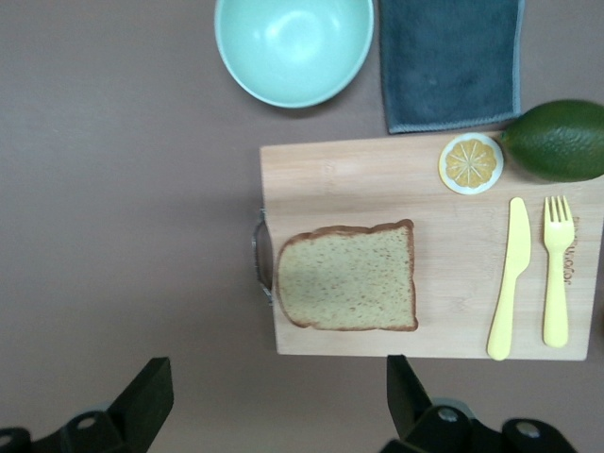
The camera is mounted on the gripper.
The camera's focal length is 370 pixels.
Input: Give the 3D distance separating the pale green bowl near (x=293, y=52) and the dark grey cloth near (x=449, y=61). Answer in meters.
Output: Approx. 0.146 m
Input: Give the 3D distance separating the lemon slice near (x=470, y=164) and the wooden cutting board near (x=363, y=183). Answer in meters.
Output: Approx. 0.102 m
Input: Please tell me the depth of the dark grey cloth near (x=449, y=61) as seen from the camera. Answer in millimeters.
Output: Approx. 335 mm
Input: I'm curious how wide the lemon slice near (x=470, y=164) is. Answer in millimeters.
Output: Approx. 58 mm
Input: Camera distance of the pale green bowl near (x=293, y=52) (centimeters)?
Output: Approx. 34.4 cm
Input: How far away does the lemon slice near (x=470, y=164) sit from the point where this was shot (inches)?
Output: Approx. 13.6 in
